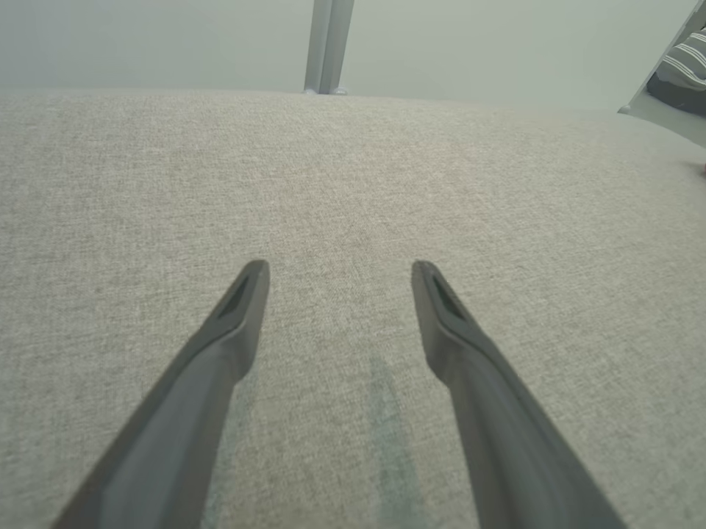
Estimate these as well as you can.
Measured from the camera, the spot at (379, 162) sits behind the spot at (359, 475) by 11 centimeters.
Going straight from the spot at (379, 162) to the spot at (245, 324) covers 16 centimeters.
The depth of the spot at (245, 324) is 8 centimeters.
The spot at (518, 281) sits 17 centimeters from the camera.
